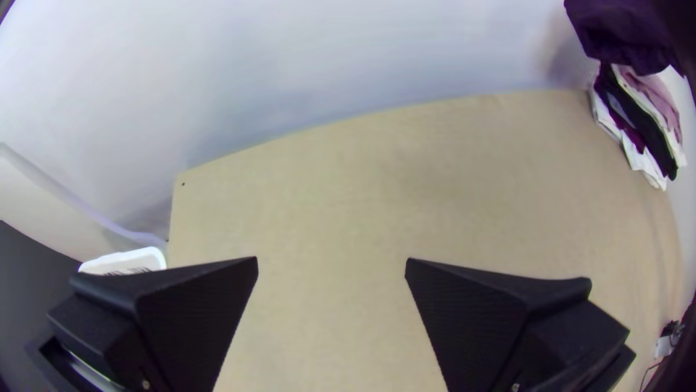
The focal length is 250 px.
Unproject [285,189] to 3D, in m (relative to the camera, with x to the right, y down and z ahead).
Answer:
(-0.065, -0.017, 0.356)

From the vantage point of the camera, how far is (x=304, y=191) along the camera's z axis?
0.349 m

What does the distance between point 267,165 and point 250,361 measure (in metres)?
0.287

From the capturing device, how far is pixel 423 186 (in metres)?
0.318

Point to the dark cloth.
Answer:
(623, 33)

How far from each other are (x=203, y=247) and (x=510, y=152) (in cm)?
49.8

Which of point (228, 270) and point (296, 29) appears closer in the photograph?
point (228, 270)

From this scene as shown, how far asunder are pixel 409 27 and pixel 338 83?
163 mm

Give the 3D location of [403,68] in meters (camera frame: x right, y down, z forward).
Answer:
(0.132, -0.239, 0.395)

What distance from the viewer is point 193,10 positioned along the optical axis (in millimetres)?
225

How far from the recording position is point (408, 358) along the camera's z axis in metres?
0.232

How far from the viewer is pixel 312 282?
11.51 inches

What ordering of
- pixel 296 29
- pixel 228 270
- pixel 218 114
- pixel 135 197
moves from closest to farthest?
pixel 228 270, pixel 296 29, pixel 218 114, pixel 135 197

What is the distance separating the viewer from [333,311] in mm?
273

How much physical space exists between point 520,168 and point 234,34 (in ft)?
1.539

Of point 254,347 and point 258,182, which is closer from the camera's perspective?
point 254,347

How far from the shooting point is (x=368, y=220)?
0.313 m

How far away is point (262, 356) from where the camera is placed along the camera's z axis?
0.260 meters
